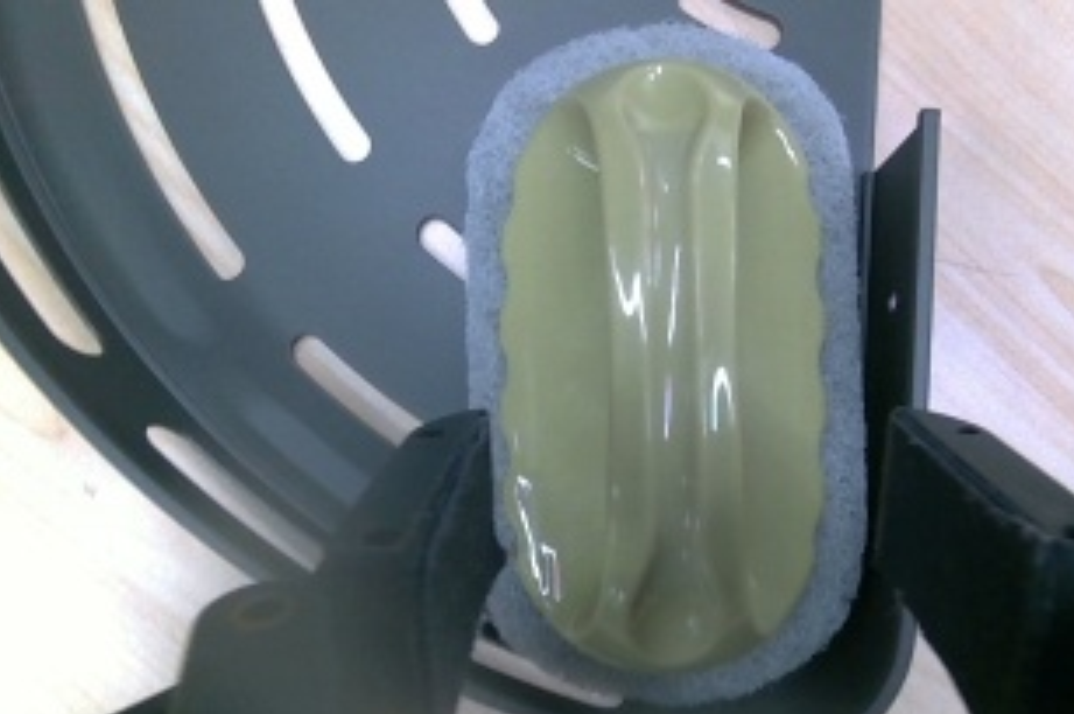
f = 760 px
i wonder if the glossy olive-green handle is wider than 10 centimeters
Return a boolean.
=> False
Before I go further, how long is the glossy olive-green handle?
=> 10.6 centimeters
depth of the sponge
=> 14.4 centimeters
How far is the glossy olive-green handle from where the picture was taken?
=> 12.9 centimeters
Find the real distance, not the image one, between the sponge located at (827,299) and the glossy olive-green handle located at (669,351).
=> 3.6 centimeters
